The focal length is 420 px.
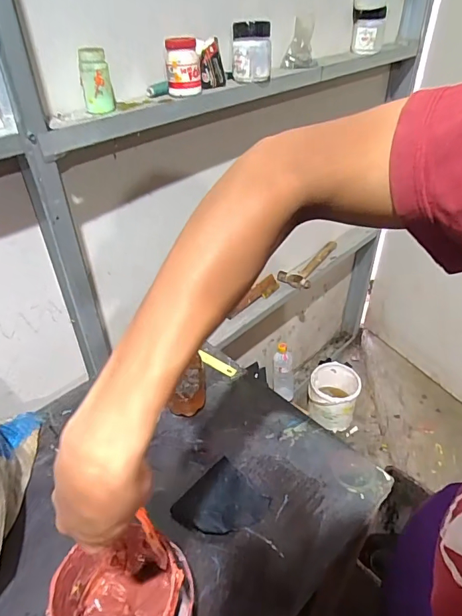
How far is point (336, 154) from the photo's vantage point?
28.4 centimetres

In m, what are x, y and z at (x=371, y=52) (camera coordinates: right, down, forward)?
(0.352, -0.642, 1.061)

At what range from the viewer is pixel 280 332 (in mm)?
1591

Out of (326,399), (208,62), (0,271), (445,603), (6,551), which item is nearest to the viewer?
(445,603)

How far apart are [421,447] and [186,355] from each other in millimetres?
1449

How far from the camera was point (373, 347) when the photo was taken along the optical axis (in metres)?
1.87

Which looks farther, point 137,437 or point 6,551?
point 6,551

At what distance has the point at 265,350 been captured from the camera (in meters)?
1.57

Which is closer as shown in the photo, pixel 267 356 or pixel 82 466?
pixel 82 466

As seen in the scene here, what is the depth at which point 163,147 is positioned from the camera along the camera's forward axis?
85.1 centimetres

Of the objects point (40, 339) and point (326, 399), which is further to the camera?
point (326, 399)

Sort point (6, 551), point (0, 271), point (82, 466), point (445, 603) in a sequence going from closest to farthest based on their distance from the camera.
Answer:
point (82, 466) < point (445, 603) < point (6, 551) < point (0, 271)

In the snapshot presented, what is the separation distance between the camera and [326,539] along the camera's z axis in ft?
1.93

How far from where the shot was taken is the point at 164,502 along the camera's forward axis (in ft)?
2.05

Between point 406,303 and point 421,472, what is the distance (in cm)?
58.0

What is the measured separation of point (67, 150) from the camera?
639 millimetres

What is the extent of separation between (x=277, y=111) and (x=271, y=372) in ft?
3.15

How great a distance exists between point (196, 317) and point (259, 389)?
540 mm

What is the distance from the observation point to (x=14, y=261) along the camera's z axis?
2.361ft

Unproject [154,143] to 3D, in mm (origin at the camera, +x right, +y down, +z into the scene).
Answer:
(-149, -320, 820)

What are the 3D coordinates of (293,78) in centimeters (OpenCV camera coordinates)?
(13.3, -48.6, 89.6)

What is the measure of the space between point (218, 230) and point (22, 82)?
0.47 meters

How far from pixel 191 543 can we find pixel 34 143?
61.0 centimetres
